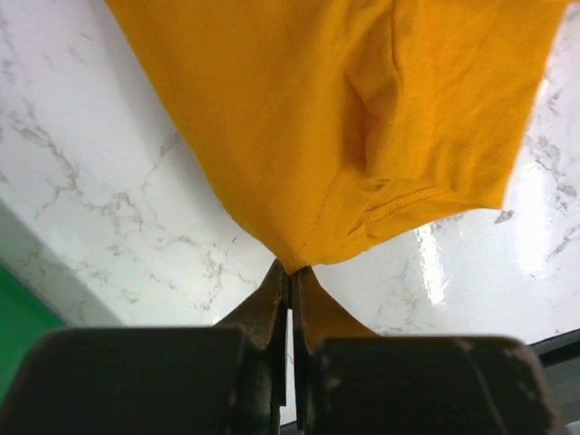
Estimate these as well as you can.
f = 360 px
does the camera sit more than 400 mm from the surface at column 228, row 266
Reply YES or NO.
NO
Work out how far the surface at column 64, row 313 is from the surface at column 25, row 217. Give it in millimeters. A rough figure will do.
Measured point to point, the surface at column 64, row 313 and the surface at column 25, row 217 are 62 mm apart.
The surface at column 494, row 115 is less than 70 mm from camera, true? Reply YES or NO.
NO
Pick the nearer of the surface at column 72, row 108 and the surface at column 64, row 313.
Looking at the surface at column 72, row 108 and the surface at column 64, row 313, the camera sits closer to the surface at column 72, row 108.
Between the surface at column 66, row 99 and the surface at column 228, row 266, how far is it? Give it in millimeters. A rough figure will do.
The surface at column 228, row 266 and the surface at column 66, row 99 are 104 mm apart.
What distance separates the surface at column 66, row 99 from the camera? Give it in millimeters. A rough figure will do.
Looking through the camera, the surface at column 66, row 99 is about 134 mm away.
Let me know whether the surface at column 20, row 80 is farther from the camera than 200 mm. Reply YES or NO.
NO
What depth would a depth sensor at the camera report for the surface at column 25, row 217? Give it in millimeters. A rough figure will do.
The camera is separated from the surface at column 25, row 217 by 159 mm.
